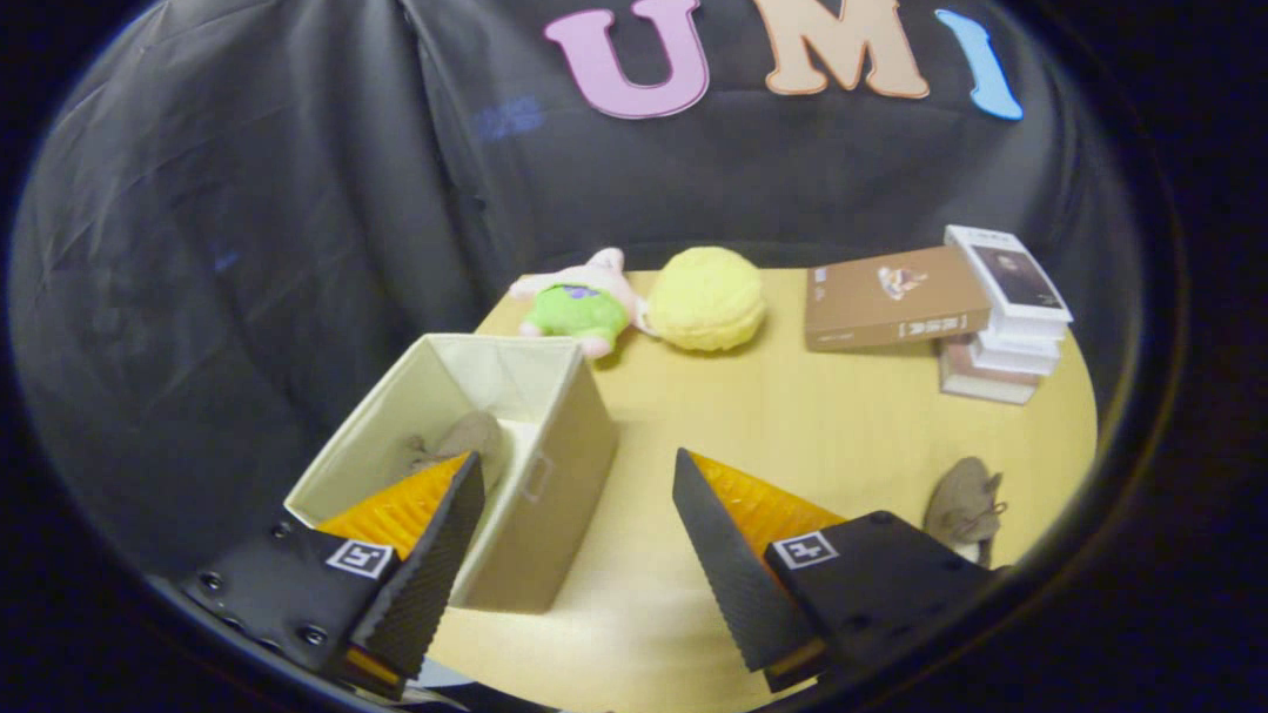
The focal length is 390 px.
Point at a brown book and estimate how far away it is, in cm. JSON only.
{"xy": [904, 296], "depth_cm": 36.8}
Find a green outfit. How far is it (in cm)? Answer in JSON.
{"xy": [575, 311], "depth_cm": 51.1}
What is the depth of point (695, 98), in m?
0.58
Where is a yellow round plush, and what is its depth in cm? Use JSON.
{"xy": [705, 302], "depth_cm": 46.0}
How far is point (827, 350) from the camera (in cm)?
42.8
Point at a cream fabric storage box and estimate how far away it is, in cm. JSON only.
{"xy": [517, 378], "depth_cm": 38.7}
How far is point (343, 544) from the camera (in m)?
0.07
